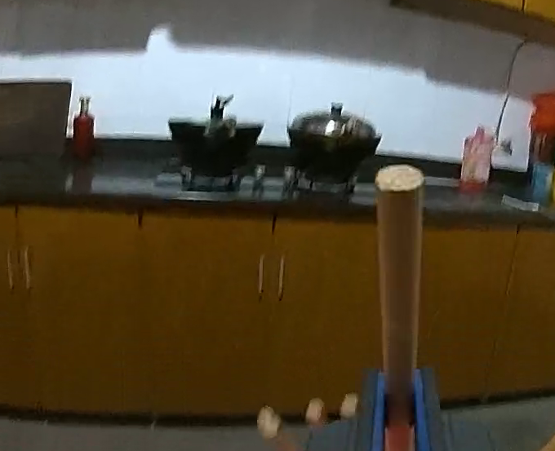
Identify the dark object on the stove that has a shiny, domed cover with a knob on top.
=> It is a dark wok or cooking pot with a metal lid.
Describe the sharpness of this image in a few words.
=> Blurry and soft
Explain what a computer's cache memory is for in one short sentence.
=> It keeps frequently used data close to the processor so it can be accessed quickly.
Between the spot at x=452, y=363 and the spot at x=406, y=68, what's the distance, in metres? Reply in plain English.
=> They're about 1.14 metres apart.
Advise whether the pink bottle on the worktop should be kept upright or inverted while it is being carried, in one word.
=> Upright
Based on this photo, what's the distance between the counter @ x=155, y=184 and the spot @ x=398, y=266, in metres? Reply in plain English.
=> Around 1.41 metres, point to point.
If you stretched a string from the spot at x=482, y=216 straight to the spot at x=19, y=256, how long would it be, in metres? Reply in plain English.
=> Best guess: 1.39 metres.
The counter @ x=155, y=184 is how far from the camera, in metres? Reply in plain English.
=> I'd estimate 1.43 metres.
